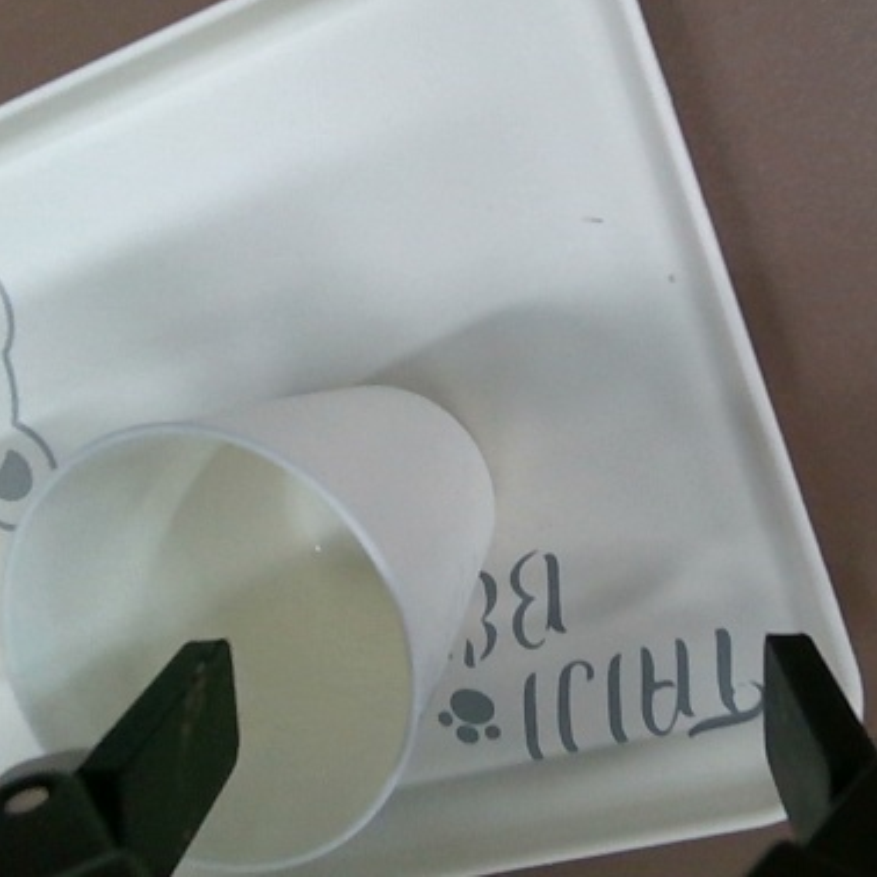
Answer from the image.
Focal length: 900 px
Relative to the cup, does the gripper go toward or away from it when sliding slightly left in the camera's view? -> toward
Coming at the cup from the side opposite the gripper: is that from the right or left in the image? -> left
